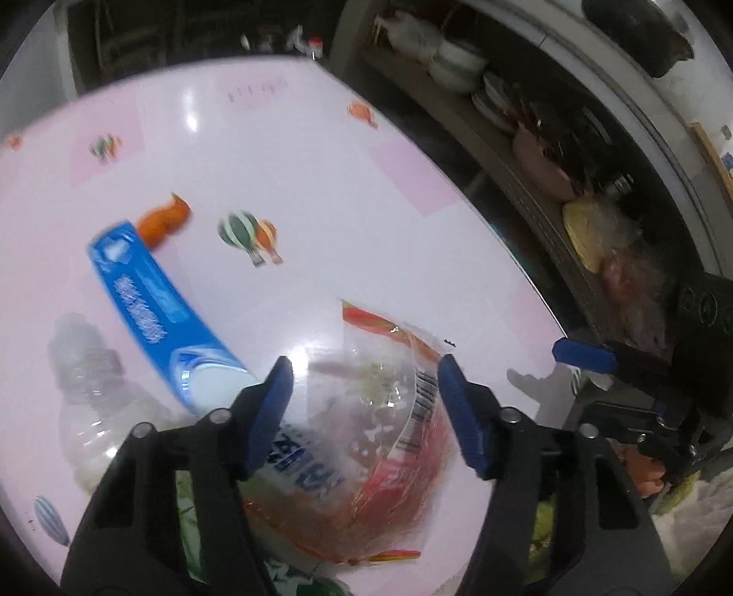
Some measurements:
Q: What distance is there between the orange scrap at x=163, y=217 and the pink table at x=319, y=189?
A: 5.1 inches
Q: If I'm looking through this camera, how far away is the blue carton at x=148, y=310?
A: 4.3 inches
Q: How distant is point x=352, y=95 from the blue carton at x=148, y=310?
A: 13.6 inches
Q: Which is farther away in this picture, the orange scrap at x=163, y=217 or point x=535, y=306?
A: Point x=535, y=306
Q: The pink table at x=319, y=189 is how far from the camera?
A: 9.0 inches
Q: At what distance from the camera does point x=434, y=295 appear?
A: 8.8 inches
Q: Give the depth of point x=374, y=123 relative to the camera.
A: 11.4 inches
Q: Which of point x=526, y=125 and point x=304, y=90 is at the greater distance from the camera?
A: Point x=526, y=125
